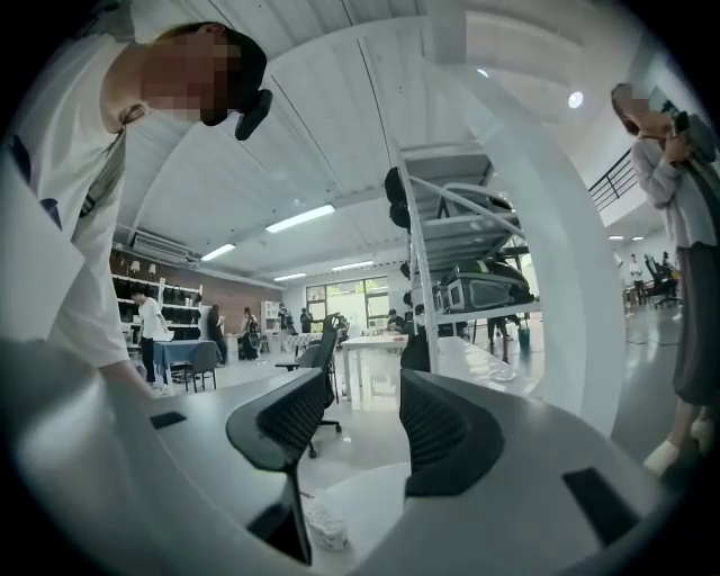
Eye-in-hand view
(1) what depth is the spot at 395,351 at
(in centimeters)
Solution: approx. 399.5 centimeters
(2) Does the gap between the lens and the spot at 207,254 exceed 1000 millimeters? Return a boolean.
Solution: true
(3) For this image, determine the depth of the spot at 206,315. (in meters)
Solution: approx. 3.051 meters
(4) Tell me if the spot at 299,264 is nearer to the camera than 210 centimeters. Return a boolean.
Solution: false
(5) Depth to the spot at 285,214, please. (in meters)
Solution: approx. 2.514 meters
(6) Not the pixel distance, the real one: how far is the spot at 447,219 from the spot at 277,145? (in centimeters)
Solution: approx. 187.6 centimeters
